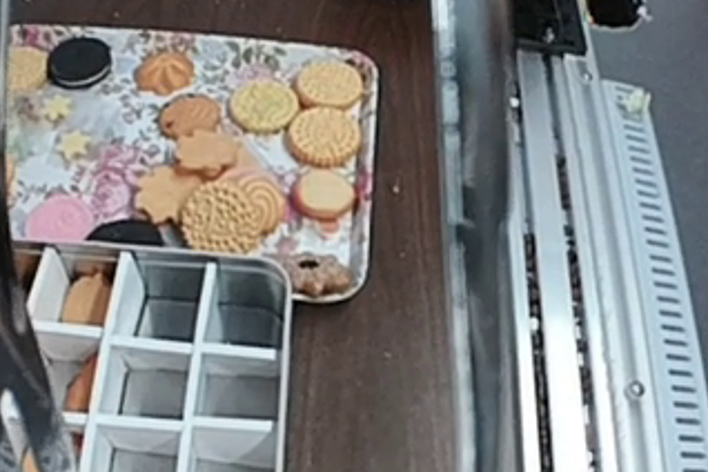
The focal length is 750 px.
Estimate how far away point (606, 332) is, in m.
0.47
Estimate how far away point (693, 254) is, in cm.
51.8
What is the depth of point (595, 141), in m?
0.55
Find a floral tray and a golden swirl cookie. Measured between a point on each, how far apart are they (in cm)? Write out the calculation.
Floral tray: at (81, 145), depth ≈ 43.5 cm
Golden swirl cookie: at (323, 134), depth ≈ 47.5 cm
Gap across the image ≈ 15.6 cm
Depth gap = 47.5 - 43.5 = 4.0 cm
Total distance = √(gap across the image² + depth gap²) = √(15.6² + 4.0²) = 16.1 cm
